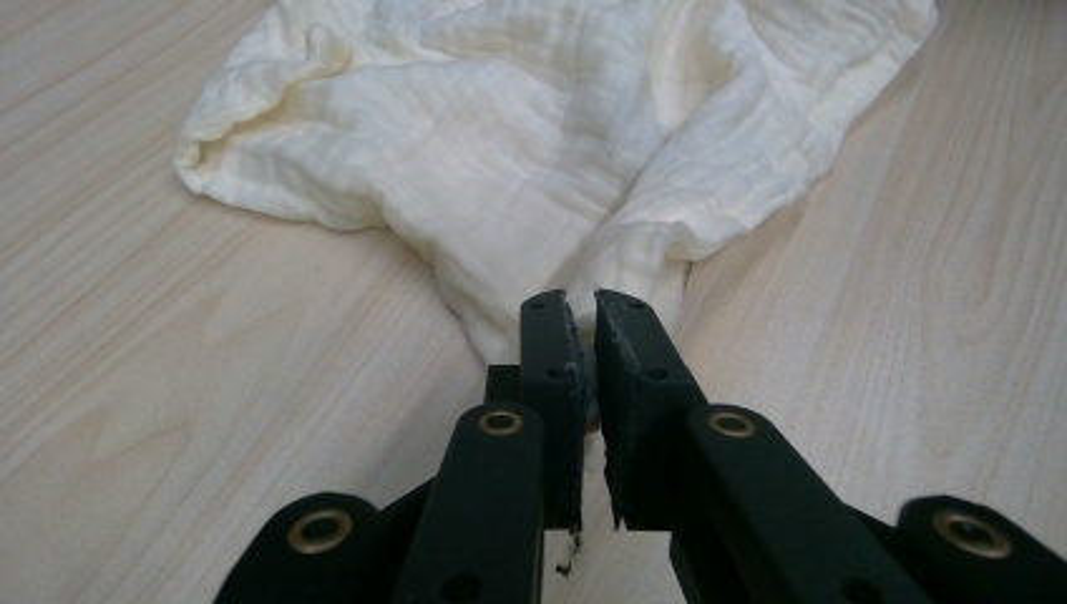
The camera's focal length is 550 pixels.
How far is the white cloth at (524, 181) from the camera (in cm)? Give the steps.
Physical span ≈ 19.7 cm
Edges: (187, 181), (809, 181)
Span in the image = 809 - 187 = 622 px
Distance = focal length × physical span / span in the image = 550 × 19.7 / 622 = 17.4 cm
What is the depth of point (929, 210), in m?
0.178
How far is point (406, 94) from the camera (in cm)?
18.6
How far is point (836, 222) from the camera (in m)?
0.175
